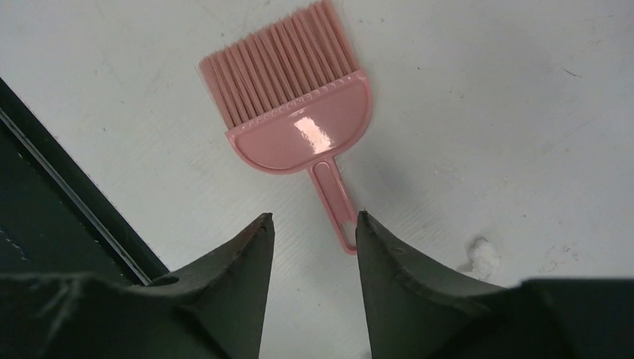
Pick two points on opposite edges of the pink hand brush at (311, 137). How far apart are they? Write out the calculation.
Actual span ≈ 17.1 cm
Edge pixels: (260, 30), (353, 223)
Apparent span = sqrt((353 - 260)^2 + (223 - 30)^2) = 214 px
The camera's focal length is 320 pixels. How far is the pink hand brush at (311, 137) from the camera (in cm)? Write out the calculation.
Distance = focal length * actual span / apparent span = 320 * 17.1 / 214 = 25.6 cm
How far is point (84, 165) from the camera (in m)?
0.284
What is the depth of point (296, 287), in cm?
27.0
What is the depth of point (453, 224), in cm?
25.3
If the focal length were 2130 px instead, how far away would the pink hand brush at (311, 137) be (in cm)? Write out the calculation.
Distance = focal length * actual span / apparent span = 2130 * 17.1 / 214 = 170.2 cm
